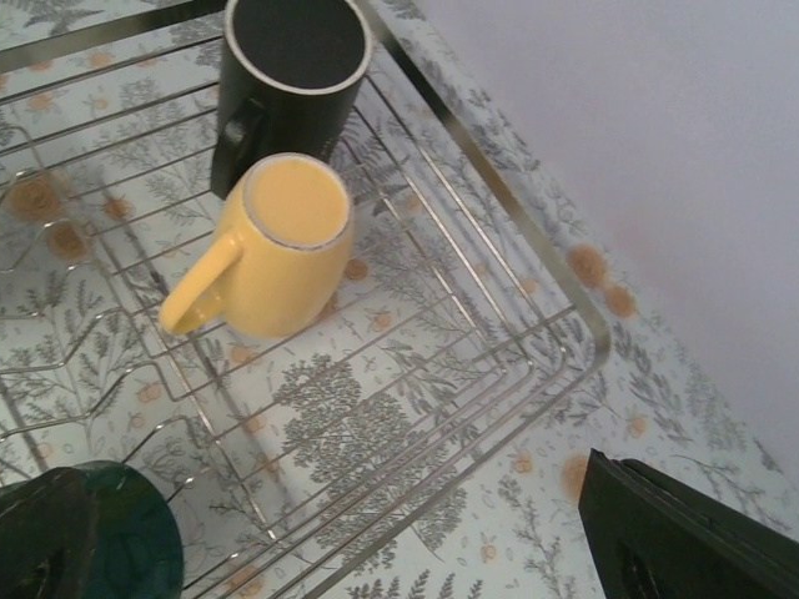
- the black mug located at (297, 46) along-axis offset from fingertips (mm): 249
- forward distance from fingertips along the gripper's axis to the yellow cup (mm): 183
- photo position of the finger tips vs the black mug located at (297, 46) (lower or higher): lower
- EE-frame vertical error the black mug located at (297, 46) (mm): 74 up
